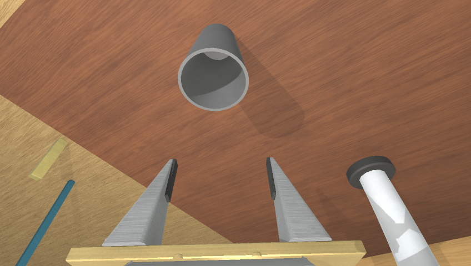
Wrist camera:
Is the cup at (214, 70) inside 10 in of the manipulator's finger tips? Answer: yes
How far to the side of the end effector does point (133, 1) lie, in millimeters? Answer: 104 mm left
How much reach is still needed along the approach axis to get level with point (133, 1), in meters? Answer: 0.20 m
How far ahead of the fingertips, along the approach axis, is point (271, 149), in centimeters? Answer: 20 cm
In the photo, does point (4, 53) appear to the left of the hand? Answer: yes
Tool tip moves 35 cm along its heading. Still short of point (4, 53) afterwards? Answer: no
